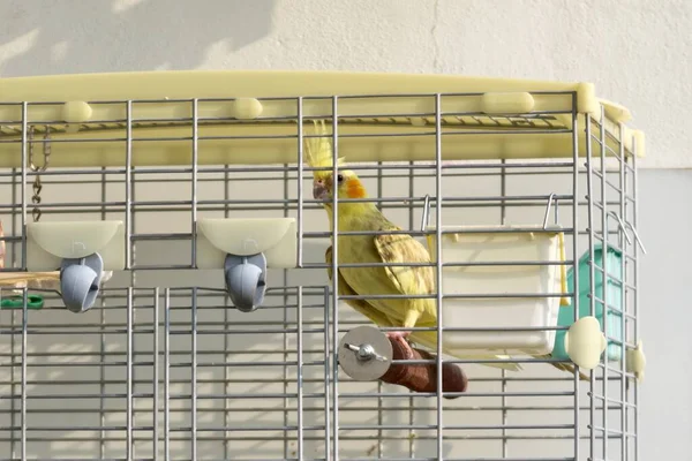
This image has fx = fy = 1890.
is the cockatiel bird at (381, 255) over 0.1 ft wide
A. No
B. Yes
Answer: B
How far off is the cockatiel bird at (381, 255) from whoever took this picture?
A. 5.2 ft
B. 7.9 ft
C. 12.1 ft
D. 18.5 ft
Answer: A
